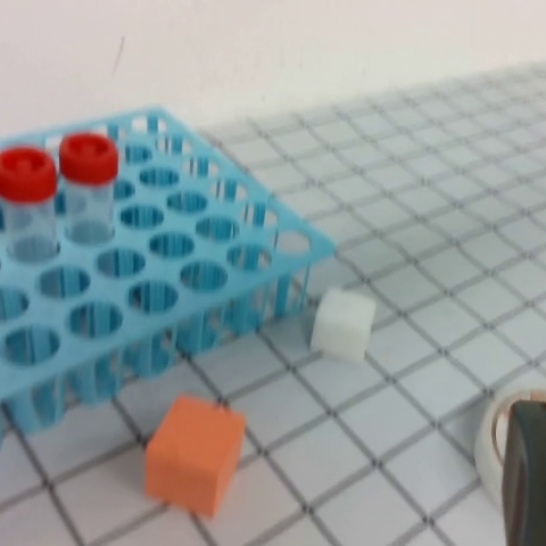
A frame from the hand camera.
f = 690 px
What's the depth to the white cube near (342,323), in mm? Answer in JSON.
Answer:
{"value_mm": 425}
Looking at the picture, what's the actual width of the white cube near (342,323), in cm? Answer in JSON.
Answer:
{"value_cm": 3.6}
